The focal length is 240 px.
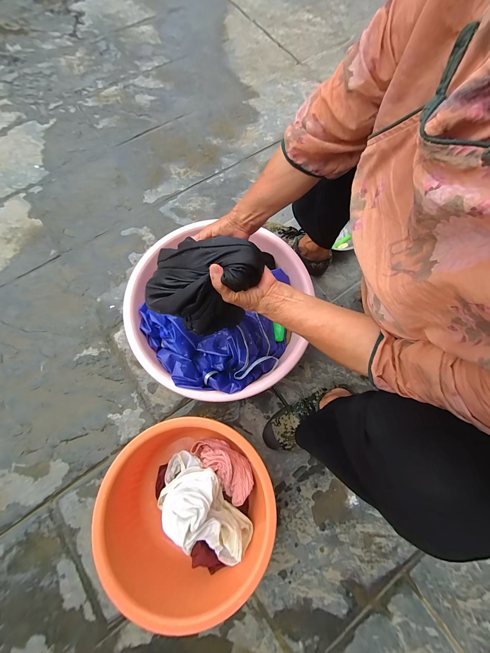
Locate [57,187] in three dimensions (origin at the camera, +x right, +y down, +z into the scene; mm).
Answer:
(-659, -487, 832)

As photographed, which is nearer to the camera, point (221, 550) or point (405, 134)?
point (405, 134)

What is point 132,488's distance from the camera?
0.543 metres

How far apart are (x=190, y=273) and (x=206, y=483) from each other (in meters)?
0.429

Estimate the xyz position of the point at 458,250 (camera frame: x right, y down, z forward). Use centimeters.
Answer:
(17.6, -6.3, 19.5)

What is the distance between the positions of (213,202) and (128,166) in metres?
0.352

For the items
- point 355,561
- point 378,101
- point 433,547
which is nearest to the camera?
point 433,547

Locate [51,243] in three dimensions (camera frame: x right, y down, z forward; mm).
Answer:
(-630, -269, 770)

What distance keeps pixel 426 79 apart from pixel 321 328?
252mm

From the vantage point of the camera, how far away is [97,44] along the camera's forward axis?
41.65 inches

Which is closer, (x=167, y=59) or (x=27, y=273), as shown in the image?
(x=27, y=273)

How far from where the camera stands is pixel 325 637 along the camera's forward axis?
1.720 ft

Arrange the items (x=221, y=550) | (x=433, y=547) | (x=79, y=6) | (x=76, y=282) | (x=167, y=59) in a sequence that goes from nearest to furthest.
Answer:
(x=433, y=547), (x=221, y=550), (x=76, y=282), (x=167, y=59), (x=79, y=6)

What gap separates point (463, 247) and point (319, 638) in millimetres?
827

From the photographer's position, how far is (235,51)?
1056mm

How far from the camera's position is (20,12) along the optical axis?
115.0 centimetres

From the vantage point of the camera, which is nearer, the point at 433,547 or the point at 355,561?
the point at 433,547

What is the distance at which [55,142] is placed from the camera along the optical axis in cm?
89.6

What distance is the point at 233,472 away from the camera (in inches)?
20.73

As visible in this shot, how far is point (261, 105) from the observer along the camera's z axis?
3.169 feet

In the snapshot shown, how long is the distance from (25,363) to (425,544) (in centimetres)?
90.0

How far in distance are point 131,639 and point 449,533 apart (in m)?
0.726

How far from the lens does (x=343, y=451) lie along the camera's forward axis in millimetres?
356
